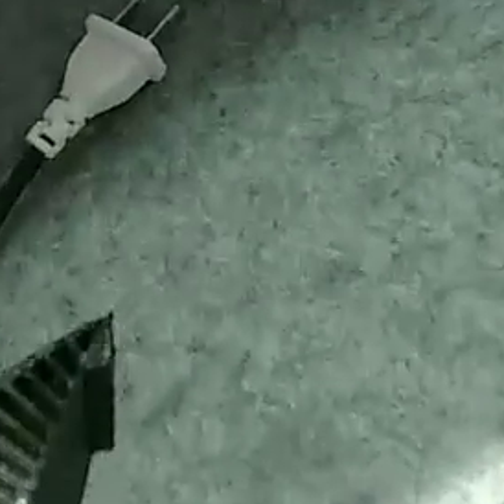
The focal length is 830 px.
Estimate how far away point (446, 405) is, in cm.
16.1
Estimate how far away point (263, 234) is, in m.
0.186
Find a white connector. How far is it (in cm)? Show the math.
Pixel: (113, 59)
Endpoints: (68, 59), (134, 93)
Span in the image = √((134 − 68)² + (93 − 59)²) = 74 px
Actual span ≈ 1.8 cm
Depth = focal length × actual span / span in the image = 830 × 1.8 / 74 = 20.2 cm
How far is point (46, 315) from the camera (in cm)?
19.8
